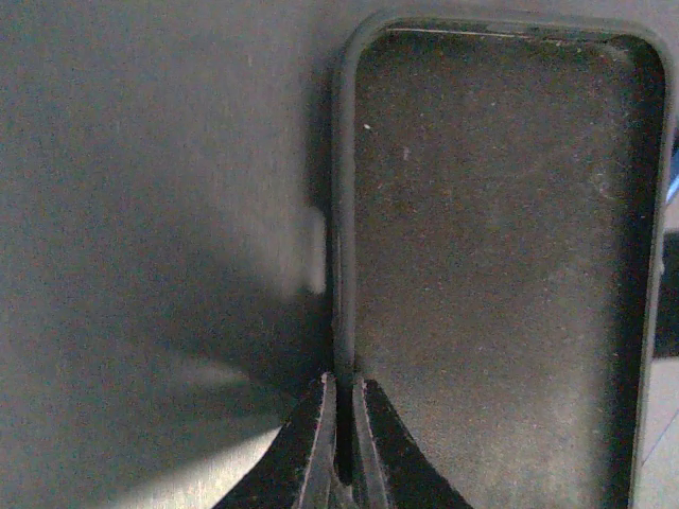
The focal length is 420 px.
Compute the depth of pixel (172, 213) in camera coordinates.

8.1 cm or so.

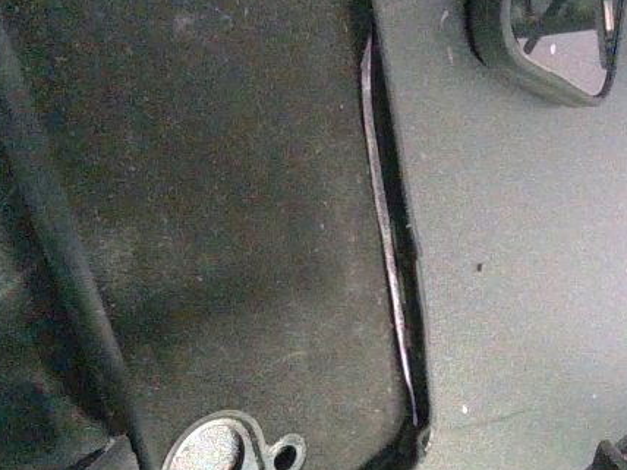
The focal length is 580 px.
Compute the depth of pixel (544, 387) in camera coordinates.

21.4 cm or so.

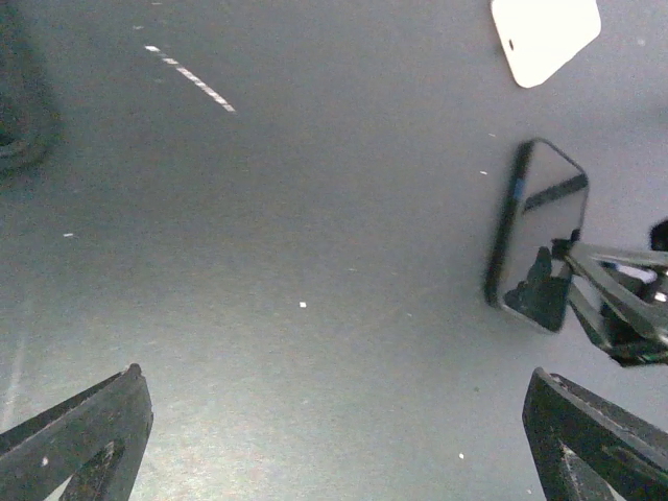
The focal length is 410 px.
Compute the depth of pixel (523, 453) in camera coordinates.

32.9 cm or so.

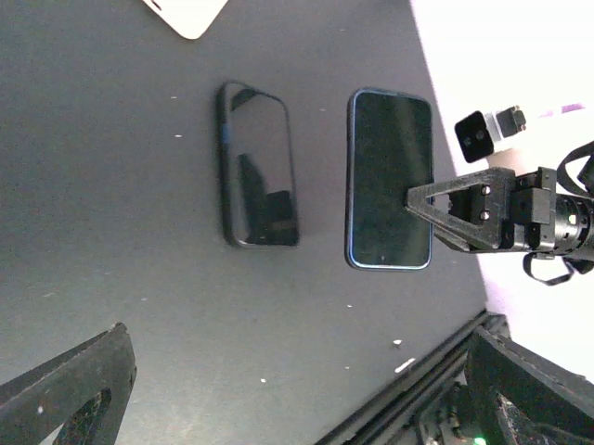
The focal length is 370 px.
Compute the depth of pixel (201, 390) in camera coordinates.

24.9 cm or so.

